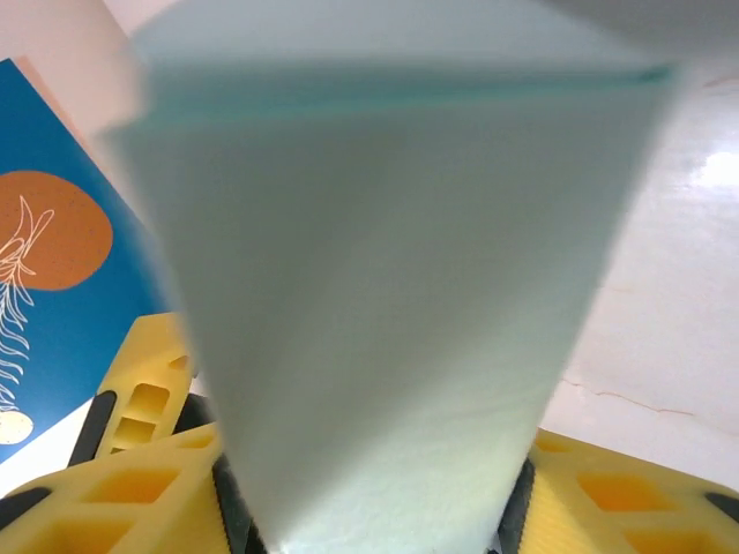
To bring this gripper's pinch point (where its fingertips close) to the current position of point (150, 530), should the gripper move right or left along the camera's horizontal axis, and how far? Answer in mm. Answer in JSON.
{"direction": "left", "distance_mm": 28}

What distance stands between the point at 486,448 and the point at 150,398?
0.384 feet

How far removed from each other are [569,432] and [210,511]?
0.259m

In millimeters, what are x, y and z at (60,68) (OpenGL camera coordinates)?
(-399, 272, -585)

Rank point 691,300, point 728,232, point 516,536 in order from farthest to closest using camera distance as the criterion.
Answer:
point 691,300 → point 728,232 → point 516,536

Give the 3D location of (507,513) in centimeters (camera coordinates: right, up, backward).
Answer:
(2.5, -4.2, -8.1)

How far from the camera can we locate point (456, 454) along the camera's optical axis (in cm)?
6.9

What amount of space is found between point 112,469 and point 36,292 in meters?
0.677

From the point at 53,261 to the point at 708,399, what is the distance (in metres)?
0.715

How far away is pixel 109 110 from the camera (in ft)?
2.020

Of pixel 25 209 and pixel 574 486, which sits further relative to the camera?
pixel 25 209

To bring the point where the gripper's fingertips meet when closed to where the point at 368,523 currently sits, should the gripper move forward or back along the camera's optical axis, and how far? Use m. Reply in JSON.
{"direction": "back", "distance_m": 0.023}

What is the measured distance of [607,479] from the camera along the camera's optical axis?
0.071 metres

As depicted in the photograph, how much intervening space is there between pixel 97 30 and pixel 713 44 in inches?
28.19

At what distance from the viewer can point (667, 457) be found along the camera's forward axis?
0.683ft

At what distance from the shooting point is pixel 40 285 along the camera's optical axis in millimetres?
610

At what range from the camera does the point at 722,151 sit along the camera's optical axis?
10.9 cm

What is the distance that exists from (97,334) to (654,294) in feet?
2.295

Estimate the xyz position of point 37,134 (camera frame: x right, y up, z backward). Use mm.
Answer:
(-430, 186, -585)

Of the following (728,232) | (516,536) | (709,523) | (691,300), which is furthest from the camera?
(691,300)

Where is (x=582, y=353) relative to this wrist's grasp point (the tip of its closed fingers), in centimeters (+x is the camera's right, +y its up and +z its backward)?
(9.9, -0.2, -11.7)

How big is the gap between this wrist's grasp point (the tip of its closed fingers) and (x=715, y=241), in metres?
0.109

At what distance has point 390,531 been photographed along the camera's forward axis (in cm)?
7.2

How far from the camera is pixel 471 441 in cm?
6.9

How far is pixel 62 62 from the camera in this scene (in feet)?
1.920

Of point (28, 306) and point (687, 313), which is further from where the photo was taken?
point (28, 306)
